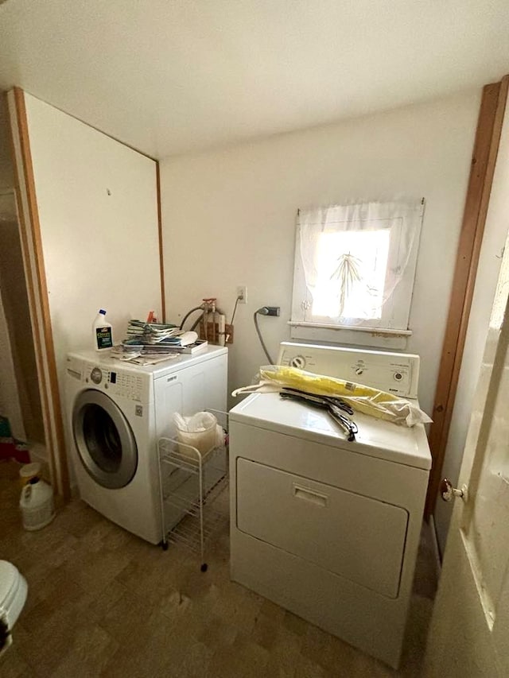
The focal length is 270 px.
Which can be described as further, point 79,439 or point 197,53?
point 79,439

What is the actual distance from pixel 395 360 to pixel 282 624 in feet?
4.12

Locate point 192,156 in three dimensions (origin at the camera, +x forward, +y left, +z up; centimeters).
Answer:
(196, 45, 134)

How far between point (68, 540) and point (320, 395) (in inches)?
62.4

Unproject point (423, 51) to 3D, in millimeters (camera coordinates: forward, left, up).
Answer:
(1077, -682, 1162)

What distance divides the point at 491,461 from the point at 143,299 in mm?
2161

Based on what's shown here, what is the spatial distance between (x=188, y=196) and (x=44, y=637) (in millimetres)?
2488

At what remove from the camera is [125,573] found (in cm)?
130

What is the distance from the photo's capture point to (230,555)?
1324 millimetres

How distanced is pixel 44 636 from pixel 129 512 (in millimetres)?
479

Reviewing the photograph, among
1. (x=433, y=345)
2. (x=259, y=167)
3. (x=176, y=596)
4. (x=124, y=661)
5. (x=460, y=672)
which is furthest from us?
(x=259, y=167)

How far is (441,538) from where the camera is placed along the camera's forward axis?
1381 mm

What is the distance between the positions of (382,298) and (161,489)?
5.22 feet

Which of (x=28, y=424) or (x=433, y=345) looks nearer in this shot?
(x=433, y=345)

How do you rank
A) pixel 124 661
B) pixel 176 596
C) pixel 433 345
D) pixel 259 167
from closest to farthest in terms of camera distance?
pixel 124 661 < pixel 176 596 < pixel 433 345 < pixel 259 167

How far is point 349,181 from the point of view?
62.0 inches

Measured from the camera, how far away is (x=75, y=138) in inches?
62.0

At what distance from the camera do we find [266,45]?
3.53 feet

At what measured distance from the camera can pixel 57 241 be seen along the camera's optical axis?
1538 mm

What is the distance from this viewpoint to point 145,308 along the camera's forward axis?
2.15 meters

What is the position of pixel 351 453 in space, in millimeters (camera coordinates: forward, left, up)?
(905, -330, -388)

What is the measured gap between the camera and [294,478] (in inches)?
39.6

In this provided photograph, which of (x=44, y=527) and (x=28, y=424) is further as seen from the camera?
(x=28, y=424)
